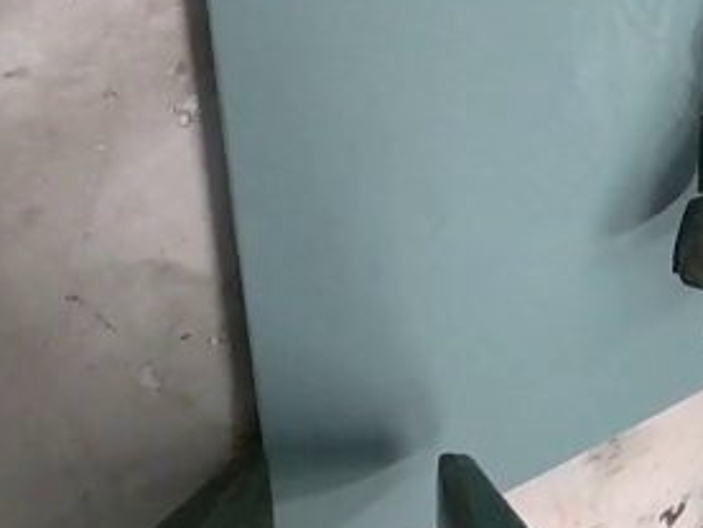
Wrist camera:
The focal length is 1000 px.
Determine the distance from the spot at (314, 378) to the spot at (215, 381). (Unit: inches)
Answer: The distance is about 0.6 inches.
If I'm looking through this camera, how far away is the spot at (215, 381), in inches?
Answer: It's 5.4 inches away.
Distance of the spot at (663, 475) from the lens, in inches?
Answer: Maybe 9.2 inches.
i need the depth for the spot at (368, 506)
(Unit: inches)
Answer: Roughly 6.5 inches.
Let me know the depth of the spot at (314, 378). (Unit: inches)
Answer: Depth: 5.7 inches.
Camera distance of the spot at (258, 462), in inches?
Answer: It's about 5.7 inches away.
